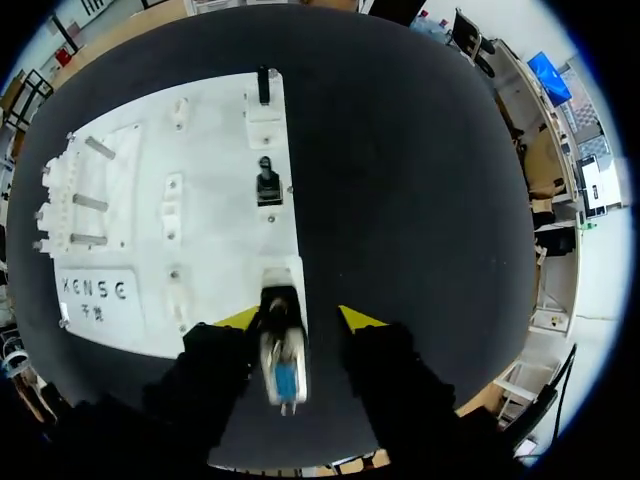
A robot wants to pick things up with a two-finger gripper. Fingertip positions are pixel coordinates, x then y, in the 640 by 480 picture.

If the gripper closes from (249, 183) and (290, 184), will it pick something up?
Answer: Yes

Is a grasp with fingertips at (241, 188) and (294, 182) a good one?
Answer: Yes

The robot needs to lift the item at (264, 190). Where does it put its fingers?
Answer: [[242, 188], [295, 187]]

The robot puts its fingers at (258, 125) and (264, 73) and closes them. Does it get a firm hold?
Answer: Yes

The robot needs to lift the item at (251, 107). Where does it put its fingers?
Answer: [[237, 102], [289, 100]]

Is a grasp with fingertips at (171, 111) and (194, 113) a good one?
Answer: Yes

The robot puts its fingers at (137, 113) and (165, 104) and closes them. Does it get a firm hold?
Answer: No

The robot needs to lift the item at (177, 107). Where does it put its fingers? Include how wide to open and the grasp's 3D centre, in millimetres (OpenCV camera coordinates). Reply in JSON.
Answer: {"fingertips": [[168, 114], [197, 111]], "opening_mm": 32, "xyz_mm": [-114, -110, 142]}

